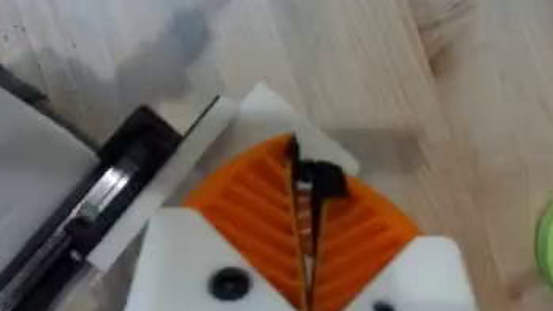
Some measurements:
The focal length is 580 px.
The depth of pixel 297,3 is 39.0 centimeters.
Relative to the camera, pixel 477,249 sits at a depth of 40.0 centimeters.
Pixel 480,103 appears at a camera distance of 39.7 centimeters.
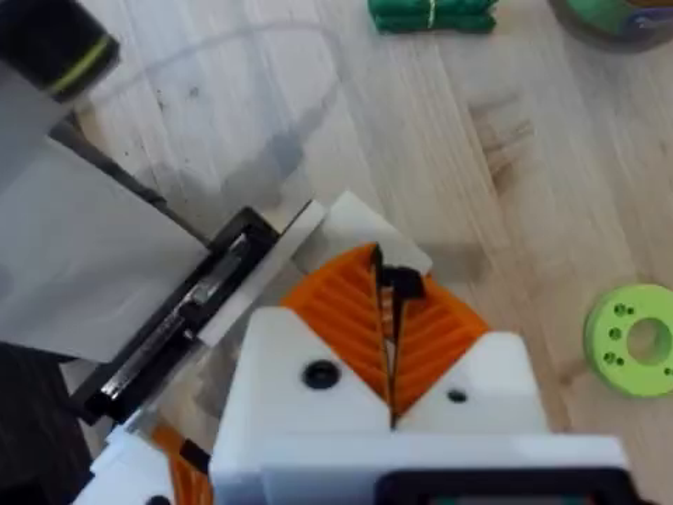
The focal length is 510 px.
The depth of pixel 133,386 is 22.0 centimeters.
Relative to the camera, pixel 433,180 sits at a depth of 40.1 centimeters.
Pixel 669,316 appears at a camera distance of 38.0 centimeters.
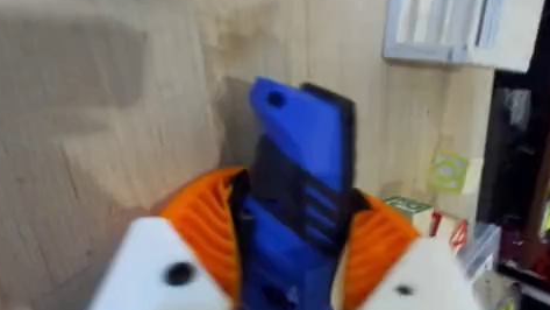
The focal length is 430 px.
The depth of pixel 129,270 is 12.7 centimeters.
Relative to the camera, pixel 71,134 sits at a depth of 14.7 centimeters.
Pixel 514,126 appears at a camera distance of 314.4 centimeters.
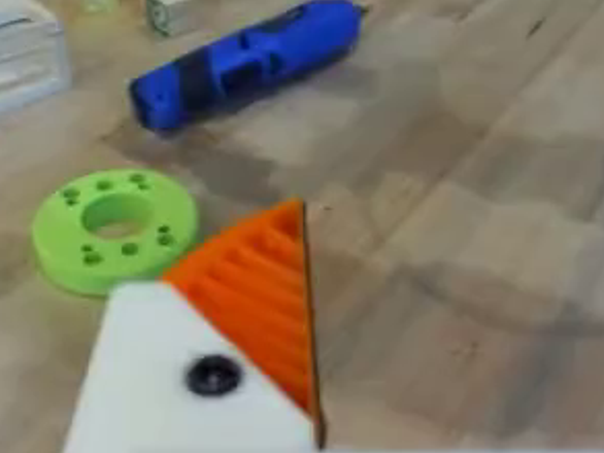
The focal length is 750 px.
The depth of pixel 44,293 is 38.9 centimeters.
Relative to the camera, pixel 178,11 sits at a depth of 59.4 centimeters.
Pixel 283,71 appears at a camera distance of 53.7 centimeters.
